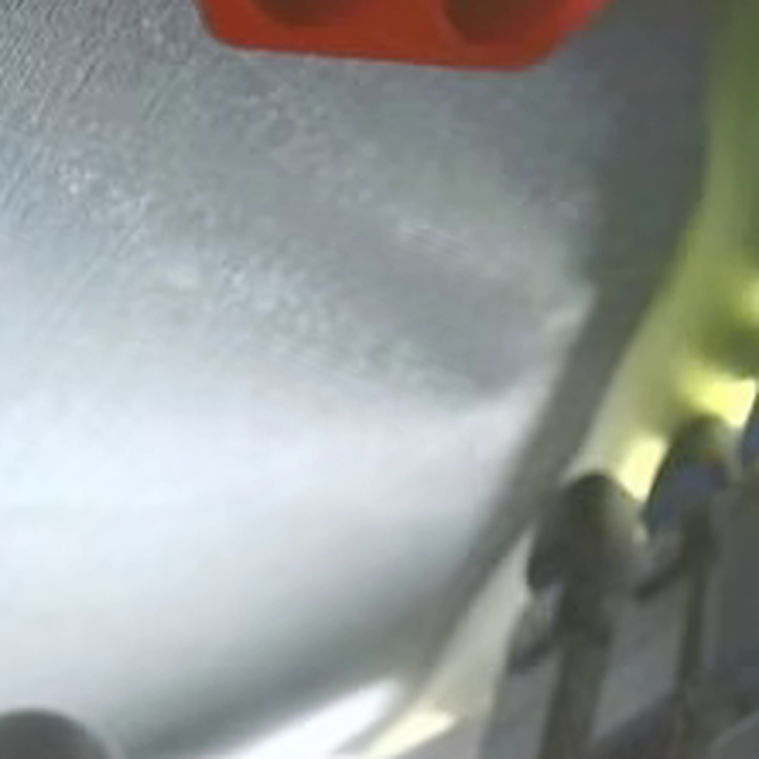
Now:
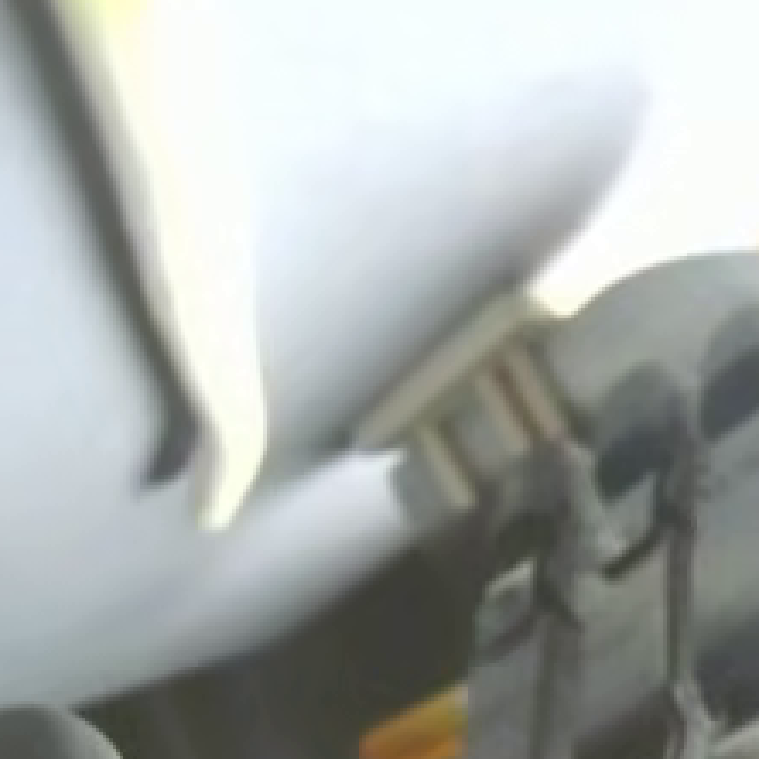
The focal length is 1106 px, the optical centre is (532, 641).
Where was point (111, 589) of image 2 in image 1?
out of view
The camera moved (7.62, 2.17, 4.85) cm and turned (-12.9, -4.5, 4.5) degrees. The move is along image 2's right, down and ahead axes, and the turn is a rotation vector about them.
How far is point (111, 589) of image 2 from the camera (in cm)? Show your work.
Match in image 1: out of view, so can't triangulate
Depth by eye: about 53.3 cm
